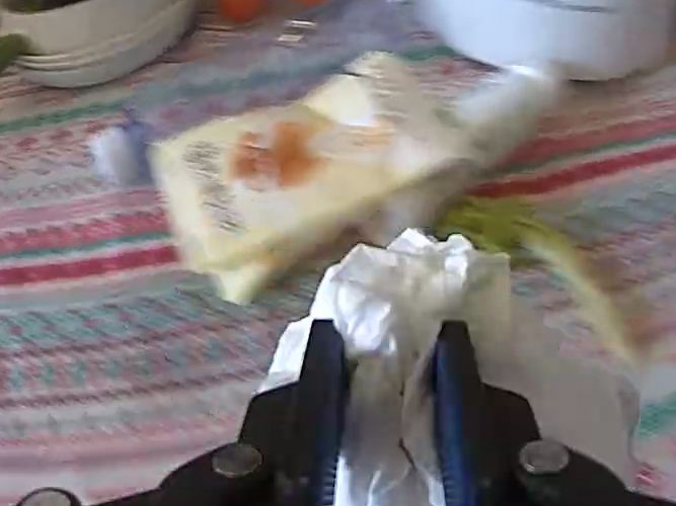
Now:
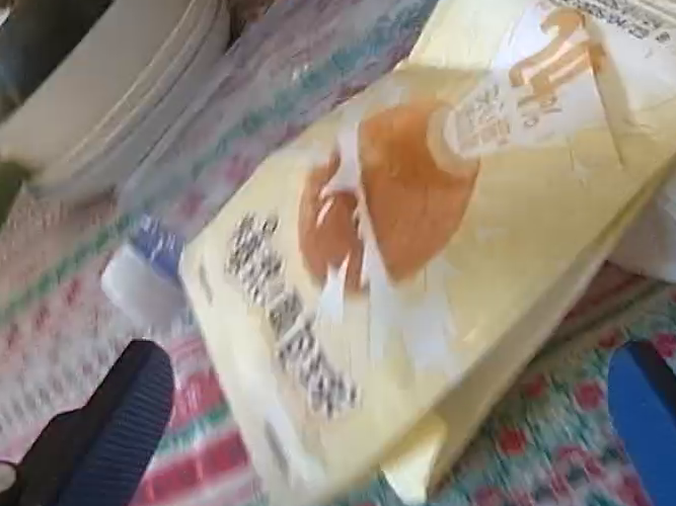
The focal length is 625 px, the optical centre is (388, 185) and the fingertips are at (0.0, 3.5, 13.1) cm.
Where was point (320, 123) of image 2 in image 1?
[252, 112]
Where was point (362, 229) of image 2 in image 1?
[263, 166]
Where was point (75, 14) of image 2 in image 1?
out of view
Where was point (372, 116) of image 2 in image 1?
[284, 122]
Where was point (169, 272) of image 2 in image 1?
[137, 152]
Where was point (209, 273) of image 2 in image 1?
[172, 161]
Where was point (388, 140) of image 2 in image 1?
[288, 135]
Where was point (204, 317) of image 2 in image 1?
[165, 179]
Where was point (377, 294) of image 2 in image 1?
[268, 194]
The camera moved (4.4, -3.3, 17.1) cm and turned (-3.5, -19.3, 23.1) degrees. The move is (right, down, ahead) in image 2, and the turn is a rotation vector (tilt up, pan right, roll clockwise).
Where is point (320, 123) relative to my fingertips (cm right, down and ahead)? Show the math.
In image 1: (252, 112)
Lens distortion: small
Without the rotation = (252, 112) rotated by (3.5, 19.3, -23.1) degrees = (434, 92)
Disparity in x = 434 − 320 = 114 px
Pixels from centre = 434 − 388 = 46 px
Depth = (focal length × move right − pixels from centre × move ahead) ÷ disparity = (625 × 4.4 − 46 × 17.1) ÷ 114 = (2750 − 786.6) ÷ 114 = 1963.4 ÷ 114 = 17.2 cm
Right of the camera = (x − centre x) × depth ÷ focal length = (320 − 388) × 17.2 ÷ 625 = -1.9 cm
Down from the camera = (y − centre y) × depth ÷ focal length = (123 − 185) × 17.2 ÷ 625 = -1.7 cm
From the fingertips = (right, down, depth) − fingertips = (-1.9, -1.7, 17.2) − (0.0, 3.5, 13.1) = (-1.9, -5.2, 4.1) cm
Between the fingers? no
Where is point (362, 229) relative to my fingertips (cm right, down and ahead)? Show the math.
In image 1: (263, 166)
Lens distortion: small
Without the rotation = (263, 166) rotated by (3.5, 19.3, -23.1) degrees = (465, 137)
Disparity in x = 465 − 362 = 103 px
Pixels from centre = 465 − 388 = 77 px
Depth = (focal length × move right − pixels from centre × move ahead) ÷ disparity = (625 × 4.4 − 77 × 17.1) ÷ 103 = (2750 − 1316.7) ÷ 103 = 1433.3 ÷ 103 = 13.9 cm
Right of the camera = (x − centre x) × depth ÷ focal length = (362 − 388) × 13.9 ÷ 625 = -0.6 cm
Down from the camera = (y − centre y) × depth ÷ focal length = (229 − 185) × 13.9 ÷ 625 = 1.0 cm
From the fingertips = (right, down, depth) − fingertips = (-0.6, 1.0, 13.9) − (0.0, 3.5, 13.1) = (-0.6, -2.5, 0.8) cm
Between the fingers? no
